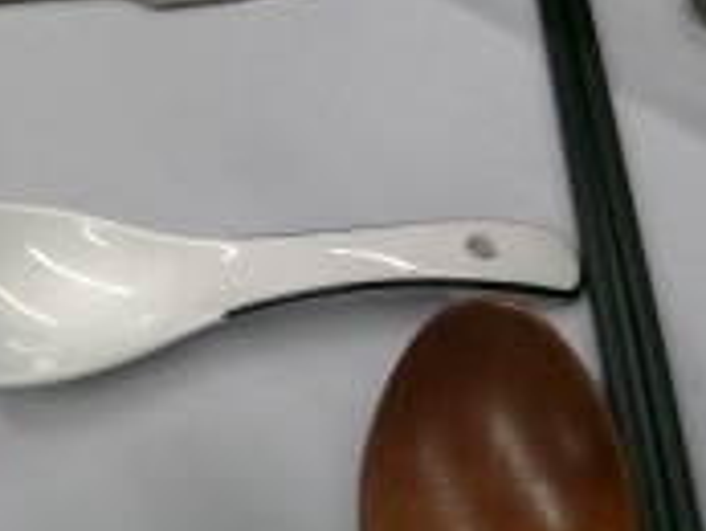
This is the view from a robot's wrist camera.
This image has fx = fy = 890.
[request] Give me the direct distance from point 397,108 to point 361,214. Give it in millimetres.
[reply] The 3D distance between point 397,108 and point 361,214 comes to 33 mm.
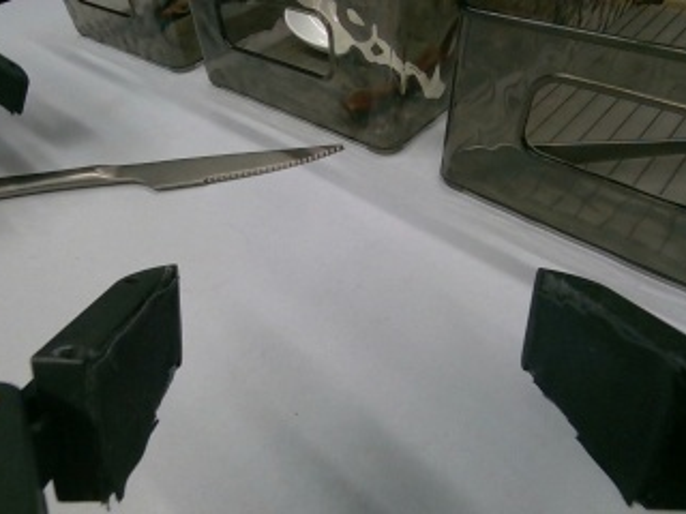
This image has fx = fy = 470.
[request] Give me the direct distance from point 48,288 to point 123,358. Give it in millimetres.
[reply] The 3D distance between point 48,288 and point 123,358 comes to 152 mm.
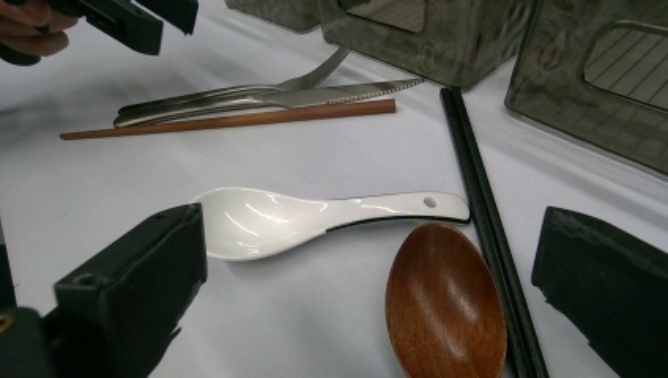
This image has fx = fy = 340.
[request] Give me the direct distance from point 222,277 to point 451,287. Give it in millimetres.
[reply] The 3D distance between point 222,277 and point 451,287 comes to 101 mm.
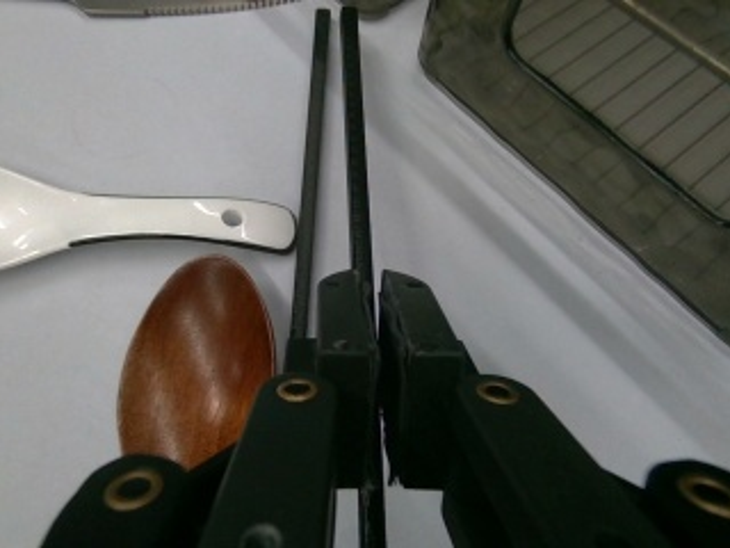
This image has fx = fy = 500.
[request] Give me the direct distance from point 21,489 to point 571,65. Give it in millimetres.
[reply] The 3D distance between point 21,489 and point 571,65 comes to 225 mm.
